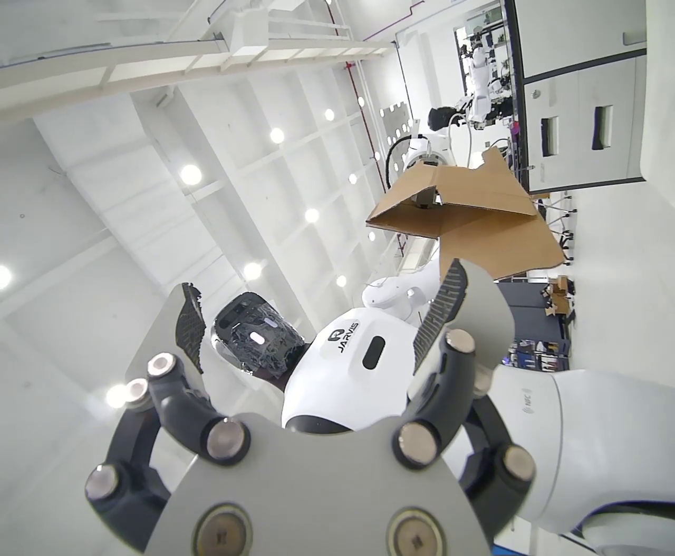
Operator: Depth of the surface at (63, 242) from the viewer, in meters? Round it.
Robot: 3.97
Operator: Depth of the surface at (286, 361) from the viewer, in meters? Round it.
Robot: 0.58
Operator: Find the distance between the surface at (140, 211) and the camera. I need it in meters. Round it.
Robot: 4.02
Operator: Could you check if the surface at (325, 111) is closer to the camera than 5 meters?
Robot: no
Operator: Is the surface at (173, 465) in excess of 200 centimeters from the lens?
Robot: yes
